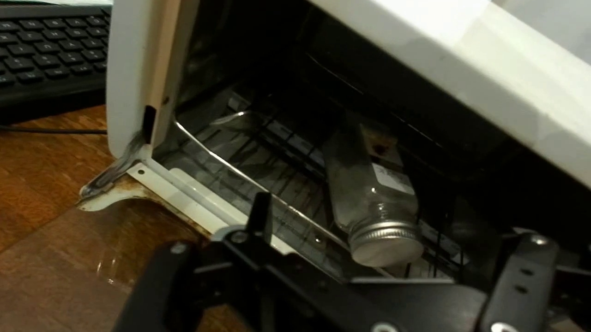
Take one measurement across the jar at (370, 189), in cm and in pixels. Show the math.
True span: about 6.1 cm
Endpoints: (329, 197), (410, 182)
Apparent span = sqrt((410 - 329)^2 + (197 - 182)^2) = 82 px
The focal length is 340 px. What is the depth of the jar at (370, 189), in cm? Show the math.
Depth = focal length * true span / apparent span = 340 * 6.1 / 82 = 25.3 cm
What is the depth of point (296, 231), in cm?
27.1
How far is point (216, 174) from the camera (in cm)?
27.5
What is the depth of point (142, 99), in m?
0.205
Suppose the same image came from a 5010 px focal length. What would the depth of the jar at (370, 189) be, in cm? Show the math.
Depth = focal length * true span / apparent span = 5010 * 6.1 / 82 = 372.7 cm
